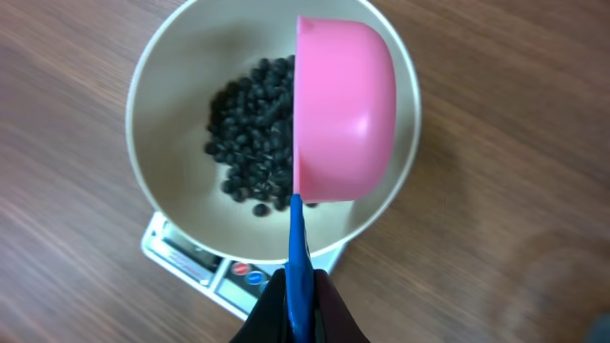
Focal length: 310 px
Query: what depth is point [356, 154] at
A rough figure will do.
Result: about 115 mm
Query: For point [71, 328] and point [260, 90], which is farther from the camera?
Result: point [71, 328]
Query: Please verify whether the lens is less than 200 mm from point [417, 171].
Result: no
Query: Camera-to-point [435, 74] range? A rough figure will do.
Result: about 263 mm
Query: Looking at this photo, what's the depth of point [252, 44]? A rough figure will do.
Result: about 227 mm
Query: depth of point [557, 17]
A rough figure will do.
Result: about 253 mm
